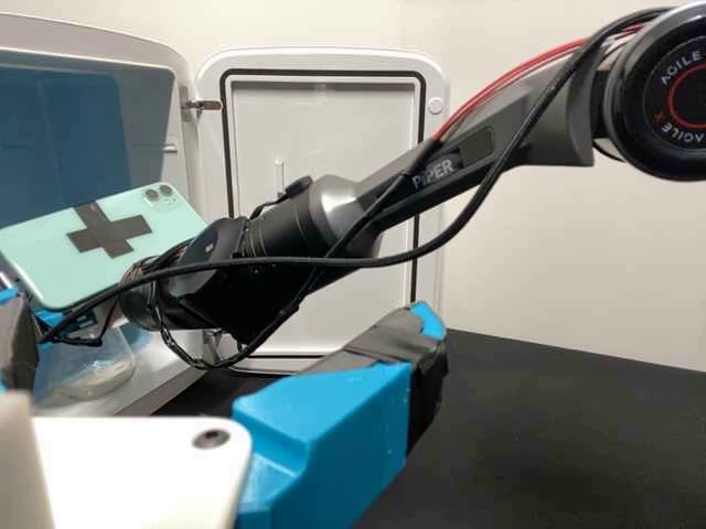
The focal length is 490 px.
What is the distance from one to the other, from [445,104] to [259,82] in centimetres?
19.0

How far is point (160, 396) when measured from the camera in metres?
0.536

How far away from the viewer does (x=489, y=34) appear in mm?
638

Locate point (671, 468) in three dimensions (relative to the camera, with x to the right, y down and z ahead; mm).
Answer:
(290, 184, 453)

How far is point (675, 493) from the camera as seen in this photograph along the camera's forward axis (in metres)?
0.425

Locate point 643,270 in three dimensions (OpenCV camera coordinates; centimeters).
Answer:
(38.1, 0.5, 65.0)

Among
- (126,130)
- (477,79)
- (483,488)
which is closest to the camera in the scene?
(483,488)

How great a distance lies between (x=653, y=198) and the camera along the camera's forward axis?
625 mm

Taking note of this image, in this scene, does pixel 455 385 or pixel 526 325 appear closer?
pixel 455 385

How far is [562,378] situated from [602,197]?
239 millimetres

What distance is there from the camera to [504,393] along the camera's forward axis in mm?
571

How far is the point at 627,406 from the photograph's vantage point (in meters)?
0.550

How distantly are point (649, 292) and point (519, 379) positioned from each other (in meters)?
0.220

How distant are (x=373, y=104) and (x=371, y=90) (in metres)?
0.013

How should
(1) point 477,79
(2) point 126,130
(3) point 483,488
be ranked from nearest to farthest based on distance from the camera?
(3) point 483,488, (2) point 126,130, (1) point 477,79

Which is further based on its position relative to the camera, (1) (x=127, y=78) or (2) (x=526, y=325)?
(2) (x=526, y=325)

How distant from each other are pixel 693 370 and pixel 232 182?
0.607 meters

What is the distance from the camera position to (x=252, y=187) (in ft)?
1.764

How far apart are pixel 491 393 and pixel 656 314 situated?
0.269 m

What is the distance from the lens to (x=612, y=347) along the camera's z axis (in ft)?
2.252

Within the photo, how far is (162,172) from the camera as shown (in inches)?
21.10

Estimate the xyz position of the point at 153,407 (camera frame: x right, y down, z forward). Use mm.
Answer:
(-209, 150, 529)

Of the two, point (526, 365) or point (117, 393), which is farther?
point (526, 365)
